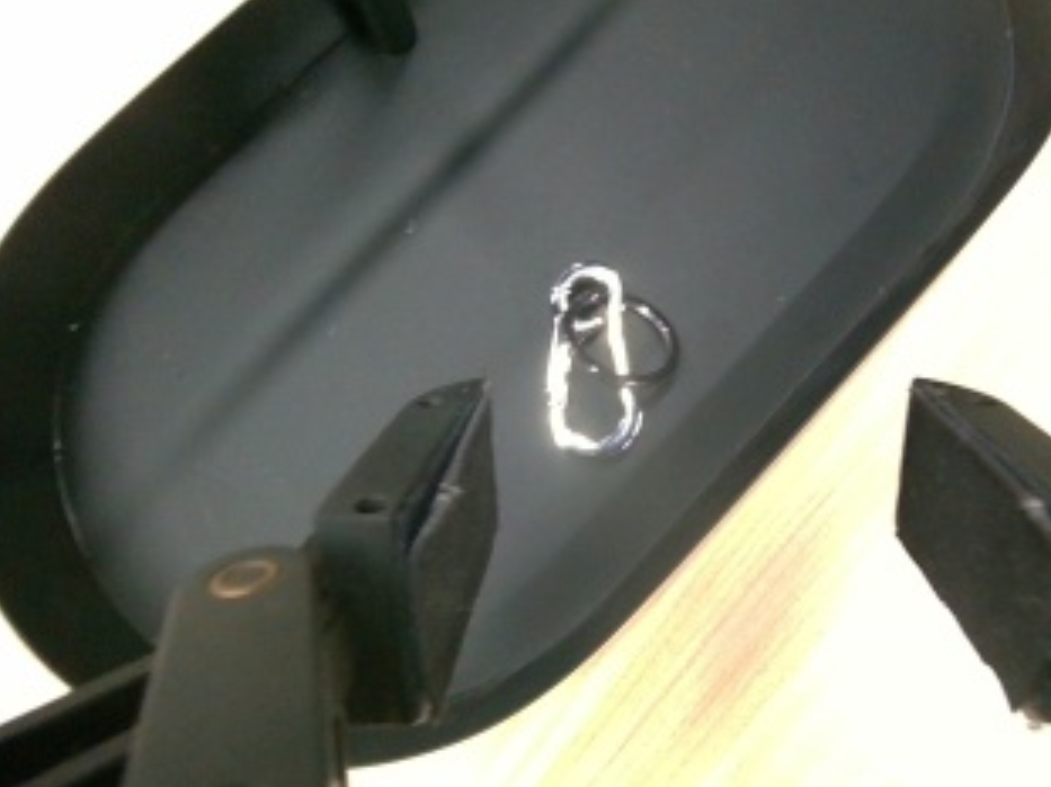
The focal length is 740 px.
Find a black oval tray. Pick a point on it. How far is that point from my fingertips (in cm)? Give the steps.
Where the fingertips would meet: pixel (691, 434), depth ≈ 11.4 cm
Black oval tray: pixel (288, 255), depth ≈ 18.5 cm
Forward = object depth − fingertip depth = 18.5 − 11.4 = 7.1 cm
Right of the fingertips ≈ -9.6 cm
Down from the fingertips ≈ -4.1 cm
Distance = √(forward² + right² + down²) = √(7.1² + (-9.6)² + (-4.1)²) = 12.6 cm
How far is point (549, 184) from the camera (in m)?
0.193
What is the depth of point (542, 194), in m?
0.192
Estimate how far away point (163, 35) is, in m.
0.192
